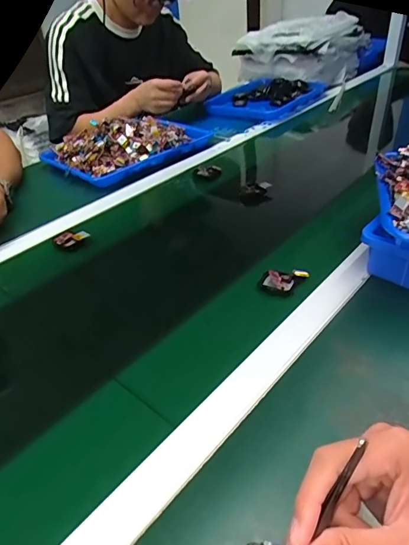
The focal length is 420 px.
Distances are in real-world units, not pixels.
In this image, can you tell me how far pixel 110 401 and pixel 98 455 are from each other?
0.051m

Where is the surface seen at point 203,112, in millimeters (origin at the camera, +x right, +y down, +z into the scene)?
(-2, -428, 1122)

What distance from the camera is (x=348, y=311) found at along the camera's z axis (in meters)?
0.486

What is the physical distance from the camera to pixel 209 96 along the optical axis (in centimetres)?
111.0

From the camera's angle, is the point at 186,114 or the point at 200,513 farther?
the point at 186,114

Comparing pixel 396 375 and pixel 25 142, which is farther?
pixel 25 142

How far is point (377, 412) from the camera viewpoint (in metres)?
0.389

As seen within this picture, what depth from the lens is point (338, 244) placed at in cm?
68.4

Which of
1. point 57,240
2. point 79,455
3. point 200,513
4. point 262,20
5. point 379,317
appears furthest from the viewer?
point 262,20

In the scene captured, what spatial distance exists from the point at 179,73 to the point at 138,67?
0.461 ft

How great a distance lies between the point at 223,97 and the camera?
1246 mm

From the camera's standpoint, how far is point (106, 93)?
1142mm

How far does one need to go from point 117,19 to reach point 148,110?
0.286m

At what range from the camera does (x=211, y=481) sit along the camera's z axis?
1.118ft

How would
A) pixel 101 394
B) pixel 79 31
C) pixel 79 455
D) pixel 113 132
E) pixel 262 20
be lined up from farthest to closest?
pixel 262 20 → pixel 79 31 → pixel 113 132 → pixel 101 394 → pixel 79 455

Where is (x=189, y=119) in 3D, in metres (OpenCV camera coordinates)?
(-0.041, -0.415, 1.133)

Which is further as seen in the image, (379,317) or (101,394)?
(379,317)

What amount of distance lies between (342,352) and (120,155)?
2.031ft

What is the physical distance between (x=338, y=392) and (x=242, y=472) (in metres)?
0.125

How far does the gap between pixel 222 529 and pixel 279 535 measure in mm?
42

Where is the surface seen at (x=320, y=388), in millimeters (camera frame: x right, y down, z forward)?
(113, 113, 407)

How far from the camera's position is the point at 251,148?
85.68 inches

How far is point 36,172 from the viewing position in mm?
907
